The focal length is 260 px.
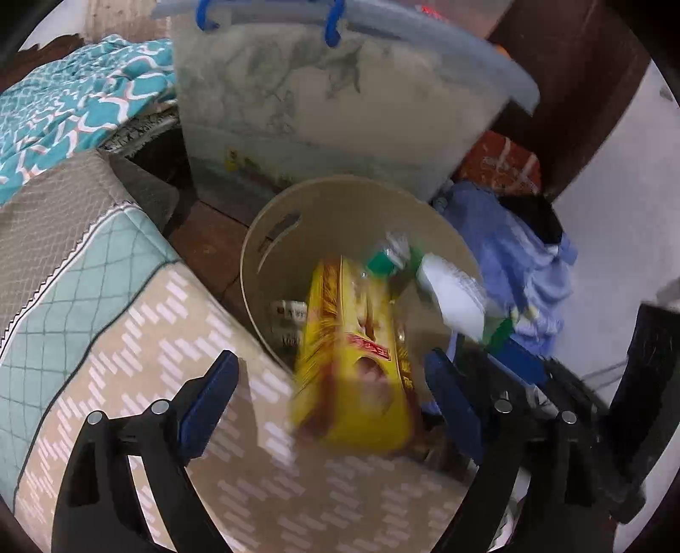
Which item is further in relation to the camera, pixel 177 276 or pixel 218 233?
pixel 218 233

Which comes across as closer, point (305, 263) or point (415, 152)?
point (415, 152)

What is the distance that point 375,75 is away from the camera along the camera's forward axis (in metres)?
0.163

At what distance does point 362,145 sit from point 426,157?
0.062m

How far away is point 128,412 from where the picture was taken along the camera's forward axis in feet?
0.289

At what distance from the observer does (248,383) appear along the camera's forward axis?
0.111 metres

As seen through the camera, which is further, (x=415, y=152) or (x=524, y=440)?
(x=415, y=152)

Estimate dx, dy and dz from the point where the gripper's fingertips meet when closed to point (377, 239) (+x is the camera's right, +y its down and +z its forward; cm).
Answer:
(4.9, -8.5, 15.4)

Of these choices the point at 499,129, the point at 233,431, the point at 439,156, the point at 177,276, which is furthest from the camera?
the point at 499,129

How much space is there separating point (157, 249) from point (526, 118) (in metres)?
1.086

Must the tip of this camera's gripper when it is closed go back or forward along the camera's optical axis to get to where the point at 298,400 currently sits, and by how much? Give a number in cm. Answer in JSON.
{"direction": "back", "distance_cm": 2.0}

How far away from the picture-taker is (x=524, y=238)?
50.4 cm

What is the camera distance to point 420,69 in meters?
0.143

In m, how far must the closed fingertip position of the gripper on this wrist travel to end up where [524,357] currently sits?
0.140

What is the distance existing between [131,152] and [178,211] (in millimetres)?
159

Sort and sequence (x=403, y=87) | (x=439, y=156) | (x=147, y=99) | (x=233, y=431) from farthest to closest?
(x=147, y=99) → (x=439, y=156) → (x=403, y=87) → (x=233, y=431)

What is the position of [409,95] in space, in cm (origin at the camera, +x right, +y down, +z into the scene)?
(6.3, -15.7, 16.8)

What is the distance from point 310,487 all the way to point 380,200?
9.69 inches

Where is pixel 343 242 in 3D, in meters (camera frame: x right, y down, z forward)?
(0.011, -0.046, 0.286)

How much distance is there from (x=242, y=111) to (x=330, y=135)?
11.4cm

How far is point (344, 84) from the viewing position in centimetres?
17.9

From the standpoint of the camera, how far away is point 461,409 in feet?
0.249

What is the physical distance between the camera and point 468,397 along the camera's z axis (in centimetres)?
7.5

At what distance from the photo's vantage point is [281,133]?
9.69 inches

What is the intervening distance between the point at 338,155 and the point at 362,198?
52 mm

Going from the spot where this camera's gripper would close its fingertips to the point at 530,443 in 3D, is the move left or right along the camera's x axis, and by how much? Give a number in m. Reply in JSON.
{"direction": "right", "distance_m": 0.060}

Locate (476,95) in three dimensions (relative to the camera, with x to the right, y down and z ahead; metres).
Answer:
(0.115, -0.152, 0.144)
